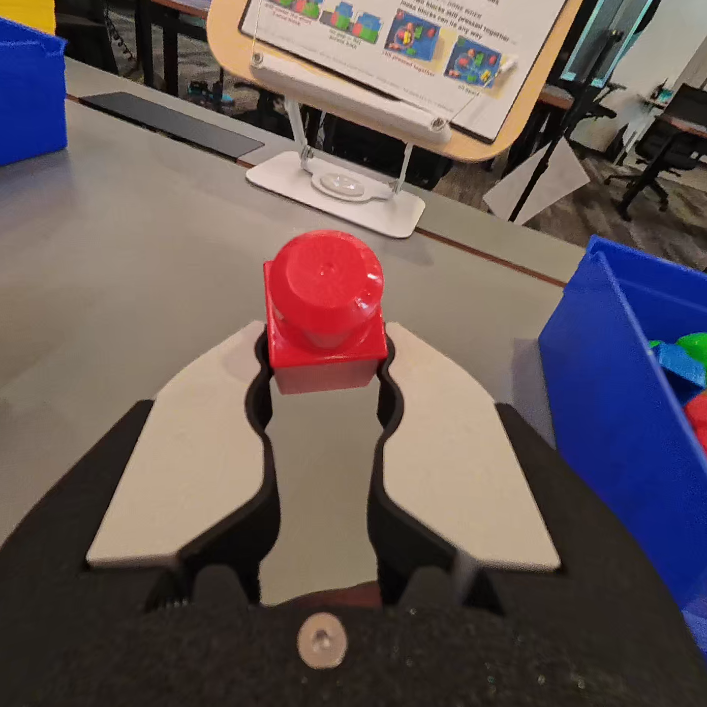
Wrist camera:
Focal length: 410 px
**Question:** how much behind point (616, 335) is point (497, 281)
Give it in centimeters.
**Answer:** 22.1cm.

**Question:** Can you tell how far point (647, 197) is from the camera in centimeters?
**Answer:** 467.4cm.

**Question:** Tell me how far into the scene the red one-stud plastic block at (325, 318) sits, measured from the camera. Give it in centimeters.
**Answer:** 9.2cm.

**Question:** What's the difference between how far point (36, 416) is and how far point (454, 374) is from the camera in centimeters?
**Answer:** 10.7cm.

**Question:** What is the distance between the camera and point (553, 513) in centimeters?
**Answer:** 7.1cm.

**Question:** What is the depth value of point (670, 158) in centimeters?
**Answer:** 390.9cm.

